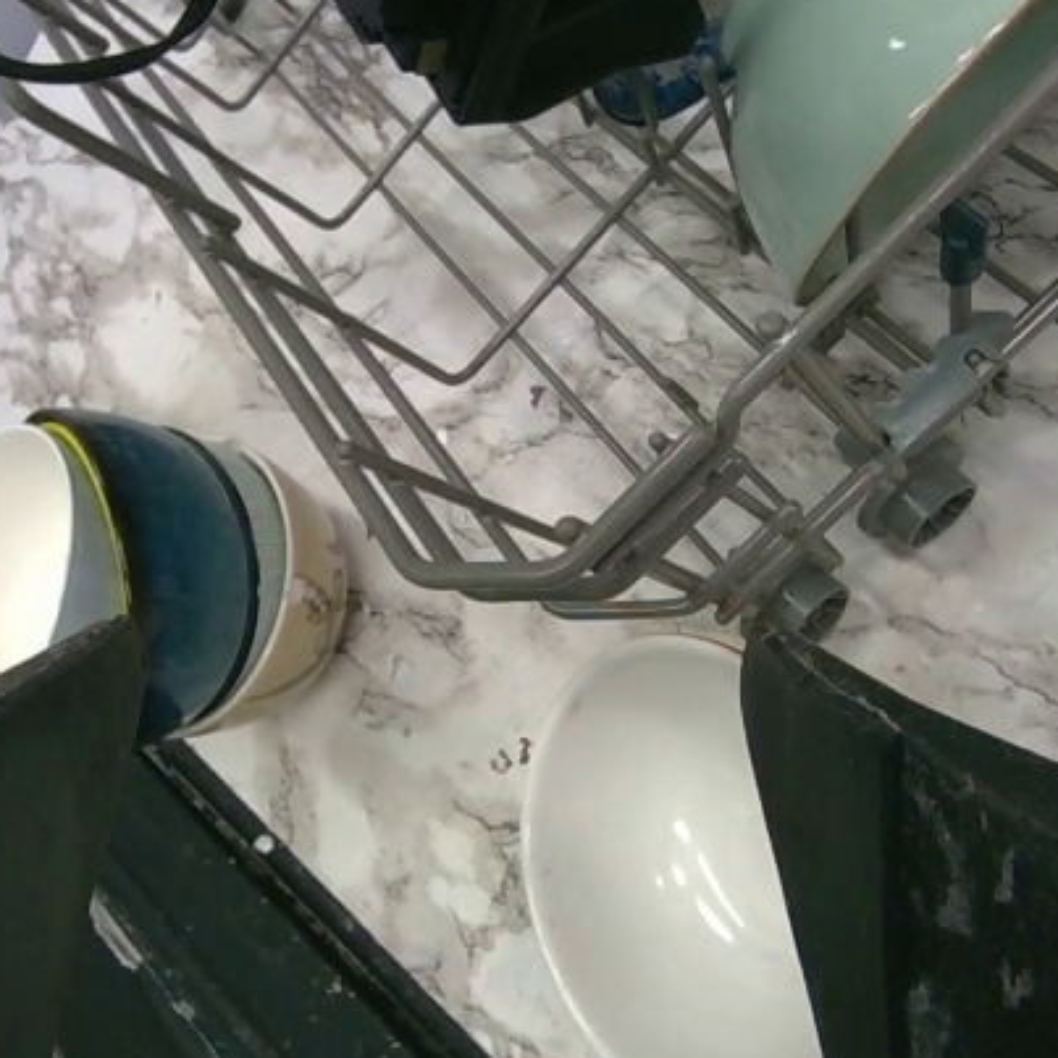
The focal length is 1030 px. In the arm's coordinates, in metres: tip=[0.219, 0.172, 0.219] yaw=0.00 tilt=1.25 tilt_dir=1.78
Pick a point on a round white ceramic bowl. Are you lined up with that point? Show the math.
Round white ceramic bowl: pixel (644, 846)
Spot straight below the gripper: (822, 756)
Offset right in the image ≈ -0.045 m
Offset up in the image ≈ -0.026 m
Image right, in the arm's axes = (cos(yaw), sin(yaw)) = (cos(0.00), sin(0.00)) = (1.000, 0.000)
Image up, in the arm's axes = (-sin(yaw), cos(yaw)) = (0.000, 1.000)
Move = offset right × image right + offset up × image up = -0.045 × (1.000, 0.000) + (-0.026) × (0.000, 1.000) = (-0.045, -0.026) m
New position = tip + move = (0.219, 0.172) + (-0.045, -0.026) = (0.174, 0.146) m
Length of the move = √((-0.045)² + (-0.026)²) = 0.052 m
Lined up (within 0.02 m)? 0.052 ≥ 0.02, so no
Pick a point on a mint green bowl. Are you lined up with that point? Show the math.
Mint green bowl: pixel (901, 6)
Spot straight below the gripper: (822, 756)
Offset right in the image ≈ 0.070 m
Offset up in the image ≈ 0.136 m
Image right, in the arm's axes = (cos(yaw), sin(yaw)) = (cos(0.00), sin(0.00)) = (1.000, 0.000)
Image up, in the arm's axes = (-sin(yaw), cos(yaw)) = (0.000, 1.000)
Move = offset right × image right + offset up × image up = 0.070 × (1.000, 0.000) + 0.136 × (0.000, 1.000) = (0.070, 0.136) m
New position = tip + move = (0.219, 0.172) + (0.070, 0.136) = (0.289, 0.308) m
Length of the move = √(0.070² + 0.136²) = 0.153 m
Lined up (within 0.02 m)? 0.153 ≥ 0.02, so no
